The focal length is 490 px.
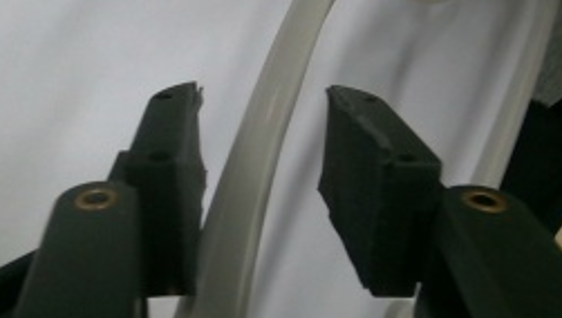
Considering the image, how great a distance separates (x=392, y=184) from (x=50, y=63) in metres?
0.223

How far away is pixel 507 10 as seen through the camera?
1.148 feet

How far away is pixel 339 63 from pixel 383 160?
0.223 metres

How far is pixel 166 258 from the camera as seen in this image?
87mm

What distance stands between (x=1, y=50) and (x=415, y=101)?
23.9 cm

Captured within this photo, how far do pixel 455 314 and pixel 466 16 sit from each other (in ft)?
0.981

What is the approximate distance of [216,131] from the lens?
0.872 ft

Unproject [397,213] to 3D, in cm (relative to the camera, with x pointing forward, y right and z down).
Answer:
(8.8, 2.0, 1.0)

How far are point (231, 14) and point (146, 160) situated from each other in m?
0.223

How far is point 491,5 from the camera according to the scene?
1.139ft

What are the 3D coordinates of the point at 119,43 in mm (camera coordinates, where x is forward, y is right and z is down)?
(264, -90, -64)

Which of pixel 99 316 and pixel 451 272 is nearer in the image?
pixel 99 316

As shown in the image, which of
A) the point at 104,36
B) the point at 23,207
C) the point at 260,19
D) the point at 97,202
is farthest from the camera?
the point at 260,19

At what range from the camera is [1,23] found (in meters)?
0.247

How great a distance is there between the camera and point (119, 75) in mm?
259

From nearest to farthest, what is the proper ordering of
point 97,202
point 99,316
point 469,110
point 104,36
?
point 99,316 → point 97,202 → point 104,36 → point 469,110

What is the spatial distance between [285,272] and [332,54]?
13.4 centimetres

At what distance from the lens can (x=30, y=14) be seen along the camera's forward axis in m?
0.253

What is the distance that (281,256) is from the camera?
257 mm

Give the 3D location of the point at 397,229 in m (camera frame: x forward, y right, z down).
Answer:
(0.089, 0.020, 0.013)

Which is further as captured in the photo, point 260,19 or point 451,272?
point 260,19

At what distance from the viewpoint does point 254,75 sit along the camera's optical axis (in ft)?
0.926

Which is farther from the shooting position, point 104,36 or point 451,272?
point 104,36
